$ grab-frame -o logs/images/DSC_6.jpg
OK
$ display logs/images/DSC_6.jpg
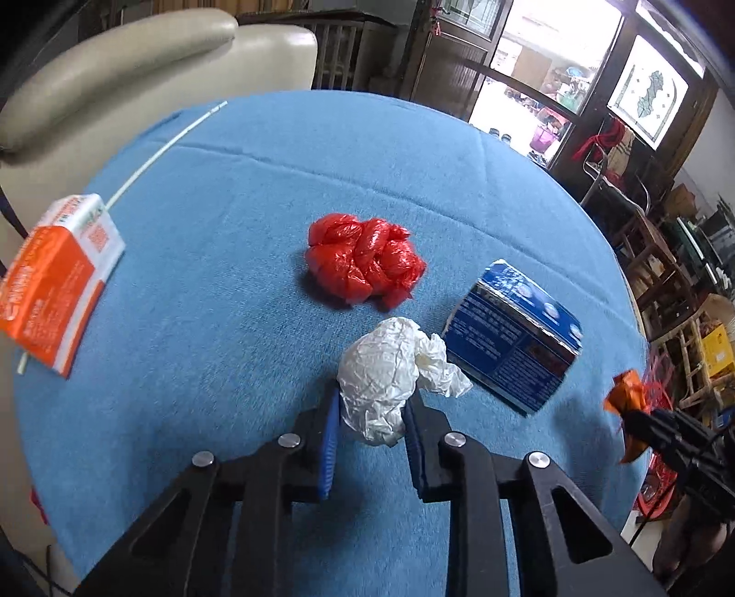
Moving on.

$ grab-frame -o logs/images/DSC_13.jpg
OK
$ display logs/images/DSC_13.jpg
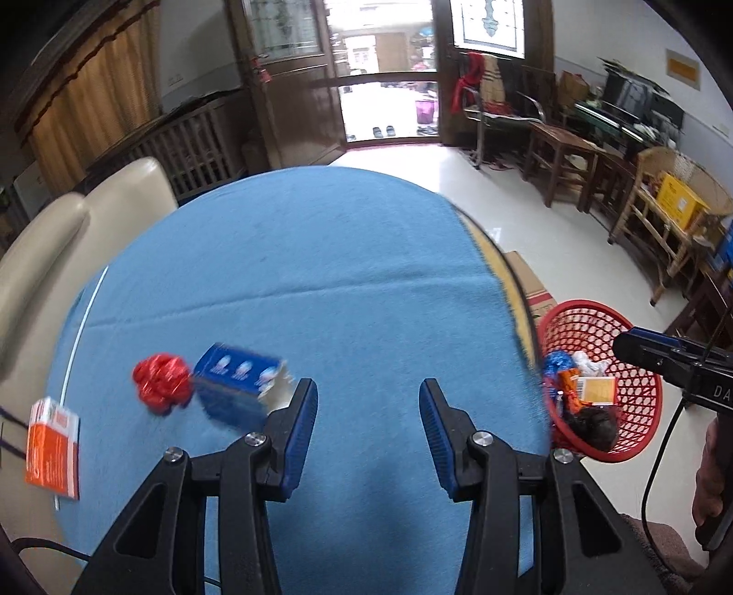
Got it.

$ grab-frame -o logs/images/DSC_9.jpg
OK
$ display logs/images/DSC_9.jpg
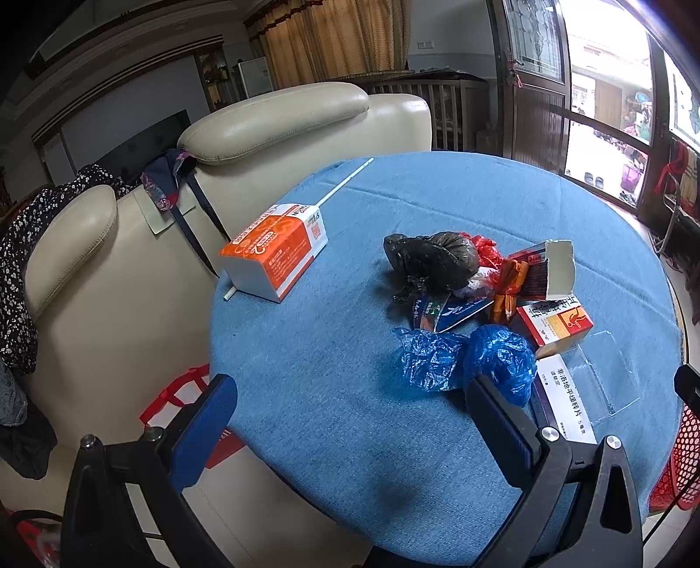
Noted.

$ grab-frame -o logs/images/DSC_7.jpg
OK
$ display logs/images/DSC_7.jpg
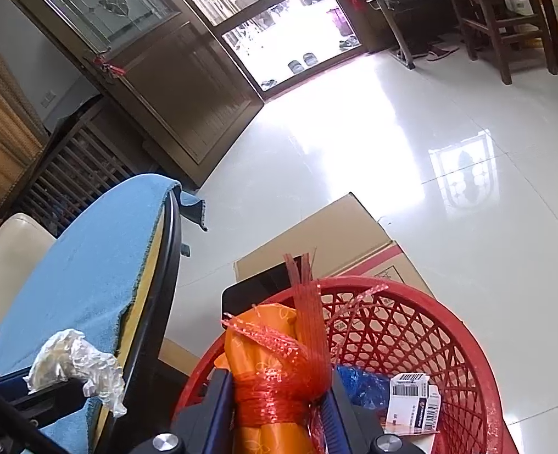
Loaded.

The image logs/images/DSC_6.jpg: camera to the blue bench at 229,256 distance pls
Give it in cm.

Roughly 19.8 cm.

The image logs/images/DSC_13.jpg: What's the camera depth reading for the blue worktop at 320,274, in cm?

Somewhere near 33.9 cm.

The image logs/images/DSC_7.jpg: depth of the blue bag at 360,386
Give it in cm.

Estimated at 27.3 cm.

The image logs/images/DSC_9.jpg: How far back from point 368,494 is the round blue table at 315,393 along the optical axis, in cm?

Depth difference is 7.2 cm.

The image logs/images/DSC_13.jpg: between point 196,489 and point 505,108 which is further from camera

Point 505,108 is the farther one.

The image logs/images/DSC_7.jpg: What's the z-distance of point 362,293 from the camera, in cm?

24.3 cm from the camera.

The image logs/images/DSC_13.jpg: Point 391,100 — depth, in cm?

Maybe 230.5 cm.

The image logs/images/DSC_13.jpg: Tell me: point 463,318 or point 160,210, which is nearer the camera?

Point 463,318, by the look of it.

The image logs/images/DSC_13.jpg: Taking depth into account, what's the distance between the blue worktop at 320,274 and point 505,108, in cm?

My estimate is 233.1 cm.

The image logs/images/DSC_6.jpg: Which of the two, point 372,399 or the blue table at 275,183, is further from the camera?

The blue table at 275,183 is farther.

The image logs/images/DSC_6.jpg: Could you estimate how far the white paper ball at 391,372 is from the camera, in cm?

Close to 10.2 cm.

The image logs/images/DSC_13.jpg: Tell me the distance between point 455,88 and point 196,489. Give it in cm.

Approximately 270.3 cm.

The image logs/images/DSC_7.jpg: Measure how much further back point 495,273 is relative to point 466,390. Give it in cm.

It's 56.8 cm deeper.

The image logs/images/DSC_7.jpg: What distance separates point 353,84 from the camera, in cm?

I'd say 198.0 cm.

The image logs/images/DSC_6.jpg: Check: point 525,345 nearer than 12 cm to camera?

No.

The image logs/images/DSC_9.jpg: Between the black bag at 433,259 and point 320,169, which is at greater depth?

The more distant is point 320,169.

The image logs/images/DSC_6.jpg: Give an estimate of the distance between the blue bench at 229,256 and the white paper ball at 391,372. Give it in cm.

Straight line: 16.5 cm.

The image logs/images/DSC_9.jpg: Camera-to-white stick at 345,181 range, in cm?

Depth: 57.5 cm.

